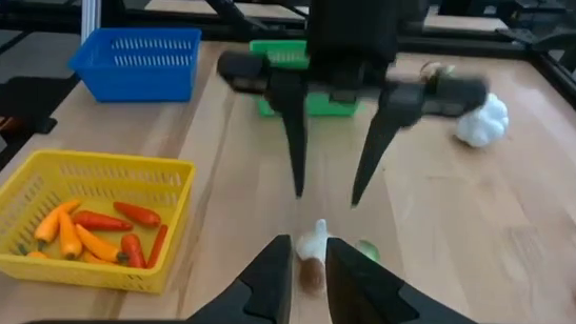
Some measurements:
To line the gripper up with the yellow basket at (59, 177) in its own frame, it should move 8.5 inches left and 1.7 inches down.
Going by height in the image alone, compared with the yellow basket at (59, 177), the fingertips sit lower.
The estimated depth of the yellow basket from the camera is 12.5 inches.
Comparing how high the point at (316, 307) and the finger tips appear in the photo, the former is lower.
